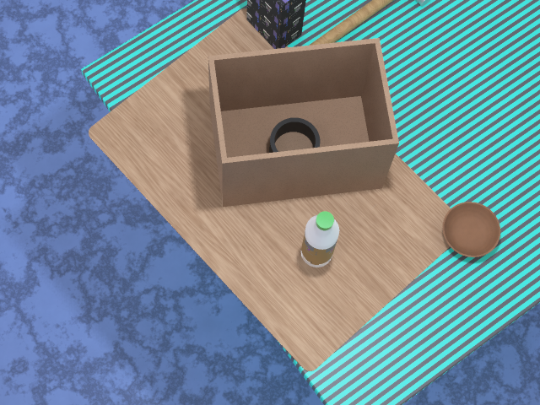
(1) Give me the depth of the bowl at x=471, y=229. [m] No need to be exact. Reply in plain English.
Solution: Roughly 2.1 m.
(2) Please estimate how far the bottle at x=320, y=240 lies from the bowl at x=471, y=229. [m] No need to be exact. Reply in plain English.
Solution: Around 0.3 m, point to point.
(3) From the camera's point of view, is pixel x=148, y=337 or the bottle at x=320, y=240 farther away? Reply in plain English.
Solution: The farther one is pixel x=148, y=337.
(4) State how much farther from the camera pixel x=8, y=81 is than pixel x=302, y=147. [m] No need to be exact. Reply in plain English.
Solution: Looks like 0.9 m.
(5) Is pixel x=268, y=197 nearer the camera than pixel x=58, y=224, or is it the reverse? Reply in plain English.
Solution: It looks like pixel x=268, y=197 is nearer.
